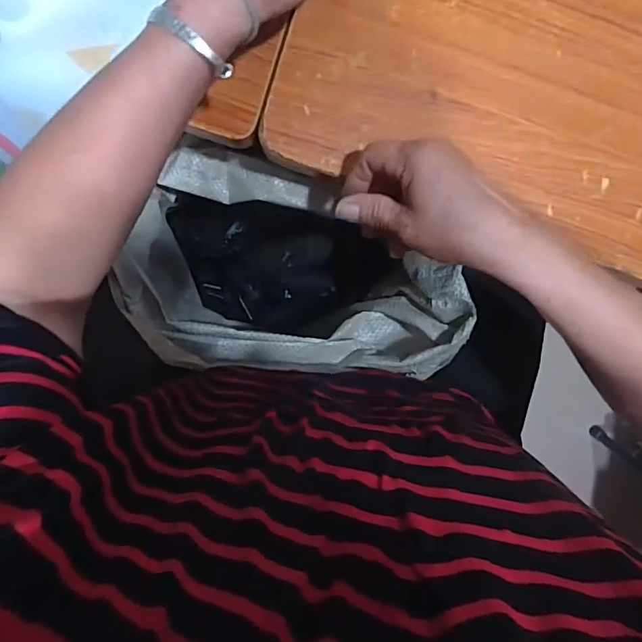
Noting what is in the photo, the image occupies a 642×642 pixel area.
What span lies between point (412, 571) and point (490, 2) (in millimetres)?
407

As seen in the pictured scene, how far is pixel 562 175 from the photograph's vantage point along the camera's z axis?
402 mm

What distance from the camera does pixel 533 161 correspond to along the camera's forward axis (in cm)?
40.0

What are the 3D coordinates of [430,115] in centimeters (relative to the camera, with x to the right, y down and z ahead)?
(8.6, -16.2, 39.1)

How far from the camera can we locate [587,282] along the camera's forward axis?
30.8 centimetres

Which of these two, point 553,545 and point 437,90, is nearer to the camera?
point 553,545

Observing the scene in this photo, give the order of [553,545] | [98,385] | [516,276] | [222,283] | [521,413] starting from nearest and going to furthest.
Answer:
[553,545] → [516,276] → [98,385] → [521,413] → [222,283]

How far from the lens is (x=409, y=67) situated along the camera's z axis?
1.266 feet

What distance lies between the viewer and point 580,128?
0.396m

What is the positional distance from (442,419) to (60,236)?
0.873ft

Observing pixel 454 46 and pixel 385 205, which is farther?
pixel 454 46

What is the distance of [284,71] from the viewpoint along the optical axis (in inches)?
15.07

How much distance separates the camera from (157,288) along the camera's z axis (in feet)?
1.543

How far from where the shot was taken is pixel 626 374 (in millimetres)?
319

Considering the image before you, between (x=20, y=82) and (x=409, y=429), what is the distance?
0.388m

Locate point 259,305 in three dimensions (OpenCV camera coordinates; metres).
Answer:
(-0.091, -0.022, 0.725)

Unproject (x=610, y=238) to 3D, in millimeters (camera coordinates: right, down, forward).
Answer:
(238, -68, 406)

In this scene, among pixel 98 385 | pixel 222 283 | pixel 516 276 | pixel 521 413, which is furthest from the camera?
pixel 222 283

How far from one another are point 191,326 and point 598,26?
1.400 ft

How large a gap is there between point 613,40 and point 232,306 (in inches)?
20.70

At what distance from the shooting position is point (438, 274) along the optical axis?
0.458 metres

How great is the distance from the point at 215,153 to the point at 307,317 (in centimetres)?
30.1

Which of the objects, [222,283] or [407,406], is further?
[222,283]
